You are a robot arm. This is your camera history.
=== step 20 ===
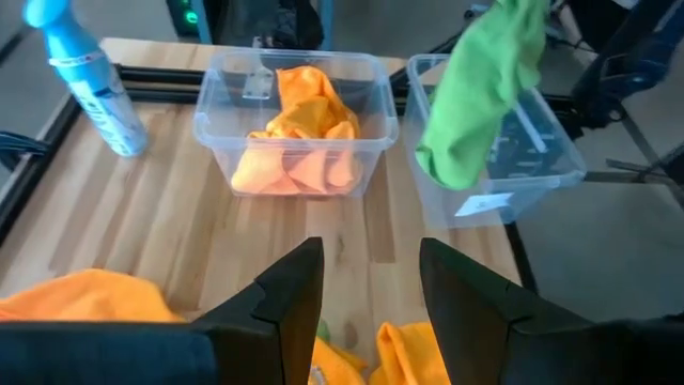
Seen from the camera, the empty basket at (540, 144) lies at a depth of 49.0 centimetres.
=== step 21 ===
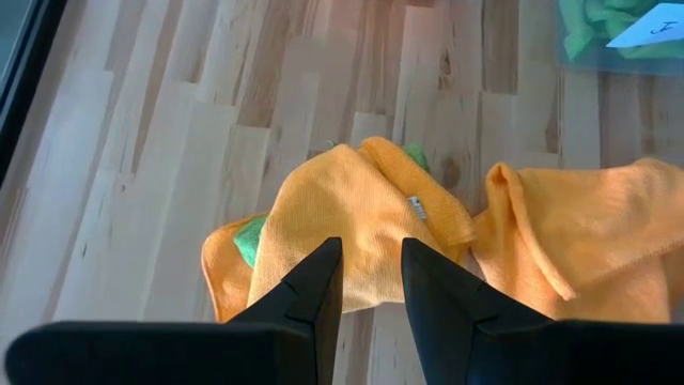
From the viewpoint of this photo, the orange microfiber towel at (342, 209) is 30.6 centimetres away.
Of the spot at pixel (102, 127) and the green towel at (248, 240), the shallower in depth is the green towel at (248, 240).
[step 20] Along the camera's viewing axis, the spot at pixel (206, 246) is 49.0 centimetres out.
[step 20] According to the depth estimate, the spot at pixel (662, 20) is 54.9 centimetres from the camera.
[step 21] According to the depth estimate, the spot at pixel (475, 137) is 37.0 centimetres from the camera.
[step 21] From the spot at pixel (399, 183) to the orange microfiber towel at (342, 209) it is 5.5 centimetres.
